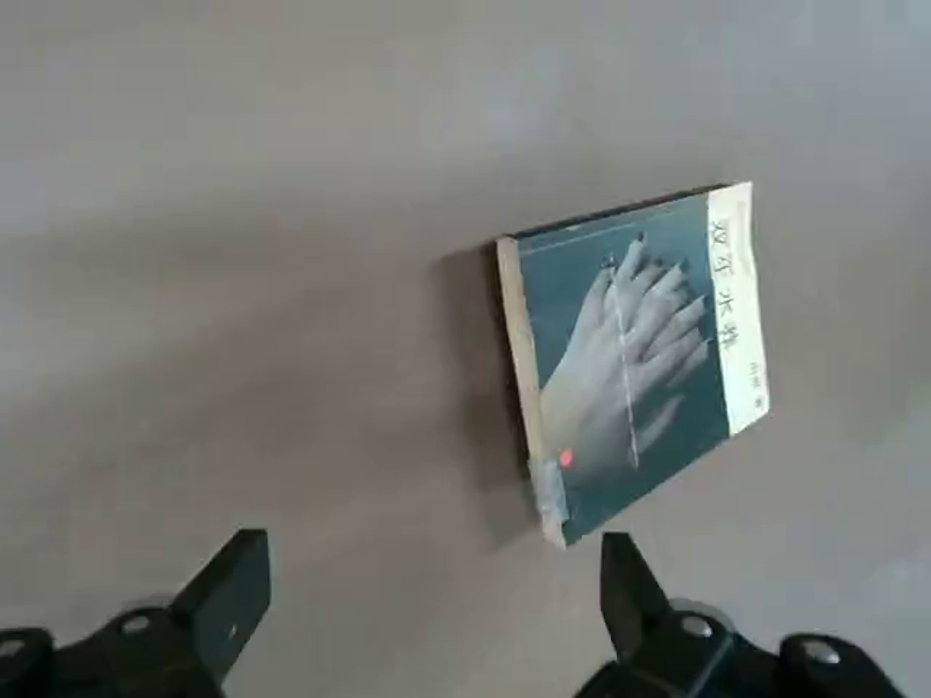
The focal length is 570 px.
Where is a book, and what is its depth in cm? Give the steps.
Position in the image: (632, 304)
Edge pixels: (621, 209), (665, 480)
Size in pixels = √((665 - 621)² + (480 - 209)²) = 275 px
True size ≈ 16.4 cm
Depth = focal length × true size / size in pixels = 570 × 16.4 / 275 = 34.0 cm
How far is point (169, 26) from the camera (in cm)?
20.3
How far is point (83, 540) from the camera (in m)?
0.211
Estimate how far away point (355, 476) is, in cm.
26.5
